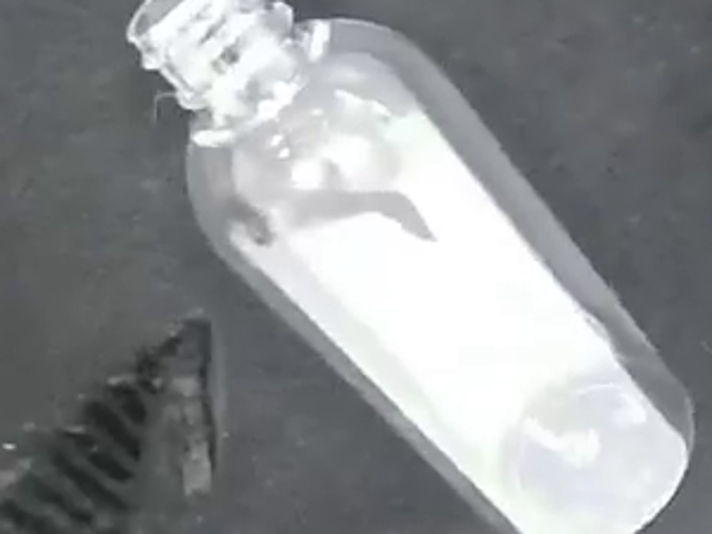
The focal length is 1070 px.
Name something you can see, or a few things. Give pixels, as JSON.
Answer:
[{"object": "uncapped clear bottle", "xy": [416, 271]}]

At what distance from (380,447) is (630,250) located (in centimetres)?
6.5

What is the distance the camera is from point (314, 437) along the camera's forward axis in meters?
0.220

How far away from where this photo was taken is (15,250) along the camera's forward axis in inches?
6.99

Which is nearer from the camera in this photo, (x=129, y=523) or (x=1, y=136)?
(x=129, y=523)

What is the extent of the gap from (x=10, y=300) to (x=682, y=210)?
12.3cm

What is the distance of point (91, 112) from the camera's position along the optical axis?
0.167 metres

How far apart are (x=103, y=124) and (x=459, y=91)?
5.8 centimetres

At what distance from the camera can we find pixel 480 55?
6.92 inches

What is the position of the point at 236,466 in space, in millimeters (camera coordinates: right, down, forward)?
(-24, 40, 220)

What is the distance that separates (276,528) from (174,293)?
0.069 metres

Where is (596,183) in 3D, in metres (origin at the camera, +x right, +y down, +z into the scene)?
(0.044, -0.015, 0.195)

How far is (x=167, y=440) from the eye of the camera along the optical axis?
0.112m

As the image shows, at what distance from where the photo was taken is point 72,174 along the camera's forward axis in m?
0.172

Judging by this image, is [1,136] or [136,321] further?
[136,321]

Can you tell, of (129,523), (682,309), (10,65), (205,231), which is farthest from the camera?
(682,309)

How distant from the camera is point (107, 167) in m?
0.173

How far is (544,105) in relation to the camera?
0.184 metres
